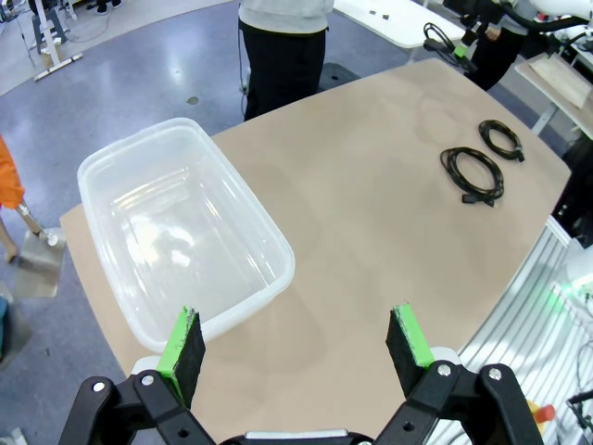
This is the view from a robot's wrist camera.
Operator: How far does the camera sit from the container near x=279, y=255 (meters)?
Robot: 0.409 m
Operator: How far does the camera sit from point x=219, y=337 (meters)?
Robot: 0.447 m
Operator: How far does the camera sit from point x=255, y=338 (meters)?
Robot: 0.453 m
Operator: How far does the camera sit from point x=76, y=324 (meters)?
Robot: 1.234 m
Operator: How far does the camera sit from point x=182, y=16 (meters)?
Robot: 2.767 m
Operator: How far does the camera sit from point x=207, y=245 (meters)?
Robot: 0.519 m
